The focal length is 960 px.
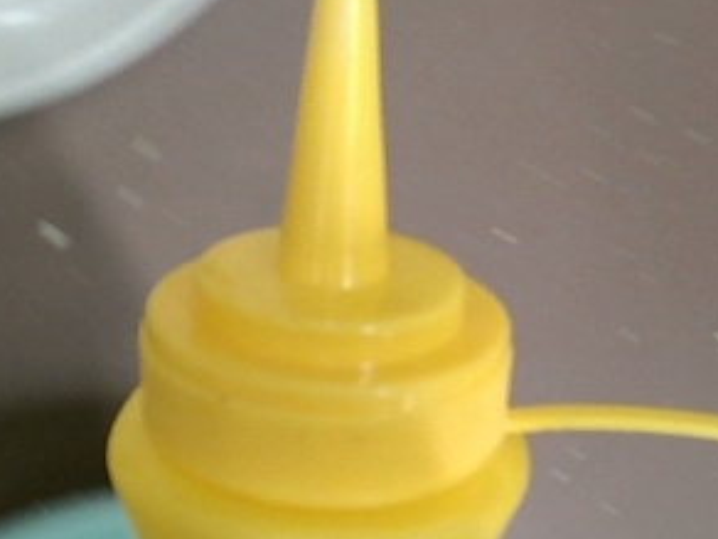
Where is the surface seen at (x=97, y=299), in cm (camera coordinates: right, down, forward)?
(-6.5, 0.8, 24.0)

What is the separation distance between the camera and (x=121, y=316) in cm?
24.4

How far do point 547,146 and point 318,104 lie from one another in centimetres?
9.9

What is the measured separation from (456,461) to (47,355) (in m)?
0.162

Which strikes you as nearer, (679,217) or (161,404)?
(161,404)

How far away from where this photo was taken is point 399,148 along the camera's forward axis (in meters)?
0.262

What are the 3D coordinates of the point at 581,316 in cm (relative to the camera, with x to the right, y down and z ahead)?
(7.3, 1.5, 31.0)

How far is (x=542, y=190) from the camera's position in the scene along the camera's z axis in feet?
0.939

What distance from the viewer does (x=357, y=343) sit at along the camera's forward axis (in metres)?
0.101

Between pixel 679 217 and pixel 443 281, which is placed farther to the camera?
pixel 679 217

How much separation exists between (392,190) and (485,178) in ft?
0.097

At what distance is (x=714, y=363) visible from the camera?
1.136ft

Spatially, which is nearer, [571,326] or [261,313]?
[261,313]

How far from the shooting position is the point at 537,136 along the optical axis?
27.8 centimetres

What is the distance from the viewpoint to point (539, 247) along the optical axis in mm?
293

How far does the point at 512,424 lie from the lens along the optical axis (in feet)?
0.980

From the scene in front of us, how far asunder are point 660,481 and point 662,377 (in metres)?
0.048

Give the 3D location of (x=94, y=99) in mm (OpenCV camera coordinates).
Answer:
(-60, -38, 224)

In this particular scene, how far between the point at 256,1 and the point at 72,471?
12.9cm

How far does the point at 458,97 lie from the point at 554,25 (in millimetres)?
34

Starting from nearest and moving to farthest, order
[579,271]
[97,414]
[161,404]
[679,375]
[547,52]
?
[161,404] → [97,414] → [547,52] → [579,271] → [679,375]

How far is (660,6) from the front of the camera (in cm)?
28.0

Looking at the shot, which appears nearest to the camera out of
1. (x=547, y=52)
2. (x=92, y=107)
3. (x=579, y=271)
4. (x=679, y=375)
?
(x=92, y=107)
